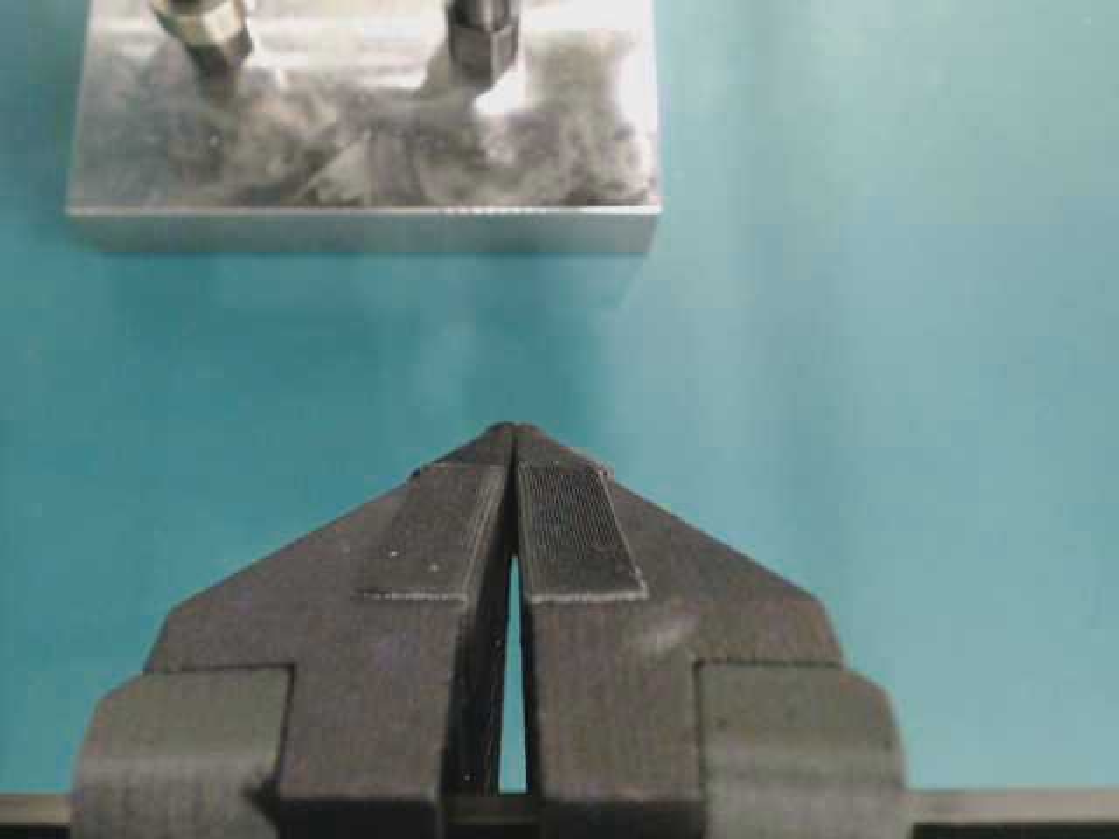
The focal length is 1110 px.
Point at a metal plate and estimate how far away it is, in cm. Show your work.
Pixel: (347, 140)
Endpoints: (77, 125), (658, 125)
Size in pixels = 658 − 77 = 581 px
Real size ≈ 13.0 cm
Depth = focal length × real size / size in pixels = 1110 × 13.0 / 581 = 24.8 cm
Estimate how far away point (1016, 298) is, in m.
0.259
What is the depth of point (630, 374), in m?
0.251
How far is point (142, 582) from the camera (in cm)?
23.5
